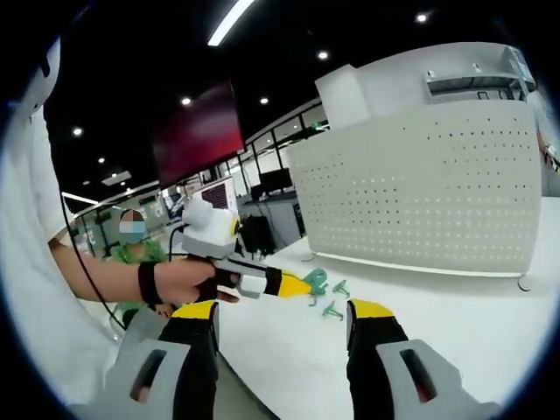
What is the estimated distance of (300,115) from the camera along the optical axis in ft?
12.533

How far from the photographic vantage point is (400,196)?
13.82 inches

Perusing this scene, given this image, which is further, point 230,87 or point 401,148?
point 230,87

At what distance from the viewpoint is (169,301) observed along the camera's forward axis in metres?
0.195

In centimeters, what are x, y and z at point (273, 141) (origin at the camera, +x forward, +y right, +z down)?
(469.4, -25.8, -201.9)

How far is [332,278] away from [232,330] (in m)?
0.283

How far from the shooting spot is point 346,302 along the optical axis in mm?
355

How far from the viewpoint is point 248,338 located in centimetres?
31.6

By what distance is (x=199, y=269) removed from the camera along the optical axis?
211 mm

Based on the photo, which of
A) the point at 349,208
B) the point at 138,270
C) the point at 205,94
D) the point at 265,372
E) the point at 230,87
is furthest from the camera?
the point at 205,94

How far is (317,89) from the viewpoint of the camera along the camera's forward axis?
10.228 ft

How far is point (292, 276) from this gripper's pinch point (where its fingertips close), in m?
0.122

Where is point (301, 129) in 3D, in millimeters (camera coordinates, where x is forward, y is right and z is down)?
(3938, 425, -1997)

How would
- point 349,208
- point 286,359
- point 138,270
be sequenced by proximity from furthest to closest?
point 349,208, point 286,359, point 138,270

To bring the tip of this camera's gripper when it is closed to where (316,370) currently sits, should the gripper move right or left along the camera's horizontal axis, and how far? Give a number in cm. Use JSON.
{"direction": "right", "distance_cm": 4.1}

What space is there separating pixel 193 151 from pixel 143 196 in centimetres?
568.2

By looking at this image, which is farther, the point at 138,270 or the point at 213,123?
the point at 213,123

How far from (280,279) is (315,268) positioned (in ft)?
1.112

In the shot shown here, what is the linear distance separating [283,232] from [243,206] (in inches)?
36.44

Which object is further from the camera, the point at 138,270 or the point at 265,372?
the point at 265,372

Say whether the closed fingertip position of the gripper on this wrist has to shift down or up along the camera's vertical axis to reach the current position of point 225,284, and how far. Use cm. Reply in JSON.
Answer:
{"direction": "down", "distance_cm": 3.5}

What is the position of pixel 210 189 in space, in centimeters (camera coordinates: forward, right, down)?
(90.3, -37.7, -13.9)

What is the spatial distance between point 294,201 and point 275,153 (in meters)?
2.882

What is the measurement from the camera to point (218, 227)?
0.729ft

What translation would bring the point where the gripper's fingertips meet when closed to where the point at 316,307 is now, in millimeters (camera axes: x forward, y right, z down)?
(240, 62, 145)

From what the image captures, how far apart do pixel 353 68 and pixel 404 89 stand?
855 mm

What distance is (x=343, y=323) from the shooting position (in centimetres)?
29.9
